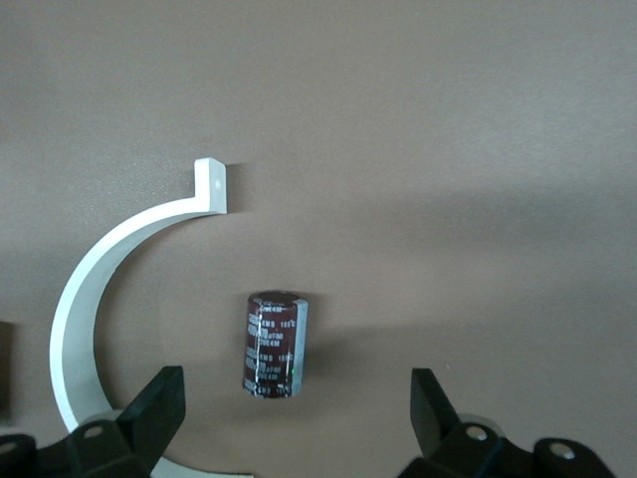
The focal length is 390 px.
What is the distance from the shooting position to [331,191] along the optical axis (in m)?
0.20

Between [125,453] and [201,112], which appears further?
[201,112]

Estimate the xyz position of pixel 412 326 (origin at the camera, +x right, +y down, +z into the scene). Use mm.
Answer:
(48, 44, 204)

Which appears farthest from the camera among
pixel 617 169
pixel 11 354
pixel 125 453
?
pixel 11 354

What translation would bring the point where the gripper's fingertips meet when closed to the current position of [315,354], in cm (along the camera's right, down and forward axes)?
(0.7, -0.2, 4.4)

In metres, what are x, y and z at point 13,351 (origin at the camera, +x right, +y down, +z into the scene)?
(-0.173, 0.060, 0.215)

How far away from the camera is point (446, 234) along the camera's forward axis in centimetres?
19.9

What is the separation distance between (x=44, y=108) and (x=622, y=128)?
0.30m

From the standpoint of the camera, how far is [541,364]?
8.03 inches

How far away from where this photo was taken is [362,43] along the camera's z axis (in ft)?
0.63

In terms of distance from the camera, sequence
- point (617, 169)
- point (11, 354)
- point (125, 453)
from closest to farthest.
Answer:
point (125, 453) → point (617, 169) → point (11, 354)

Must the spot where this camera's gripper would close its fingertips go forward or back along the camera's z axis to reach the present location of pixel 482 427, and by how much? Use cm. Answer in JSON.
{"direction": "back", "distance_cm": 5.8}

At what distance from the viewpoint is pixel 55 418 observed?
0.715ft

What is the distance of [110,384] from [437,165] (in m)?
0.21

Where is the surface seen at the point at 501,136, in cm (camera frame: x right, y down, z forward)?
(9.0, -5.3, 19.3)

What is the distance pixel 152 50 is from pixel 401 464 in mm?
257

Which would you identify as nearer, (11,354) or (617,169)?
(617,169)

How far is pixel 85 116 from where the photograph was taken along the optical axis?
0.20 meters

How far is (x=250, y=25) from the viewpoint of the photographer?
0.630 ft

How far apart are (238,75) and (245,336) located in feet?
0.45

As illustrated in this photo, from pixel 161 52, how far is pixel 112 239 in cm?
9.8

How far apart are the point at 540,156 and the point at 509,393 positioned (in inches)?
4.95

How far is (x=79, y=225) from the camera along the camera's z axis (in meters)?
0.21

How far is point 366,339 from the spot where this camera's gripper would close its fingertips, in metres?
0.06

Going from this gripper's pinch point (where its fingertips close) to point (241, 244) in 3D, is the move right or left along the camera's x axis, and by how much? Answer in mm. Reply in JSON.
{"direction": "left", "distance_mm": 32}

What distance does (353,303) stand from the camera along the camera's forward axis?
0.20 metres

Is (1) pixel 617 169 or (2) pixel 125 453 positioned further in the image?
(1) pixel 617 169
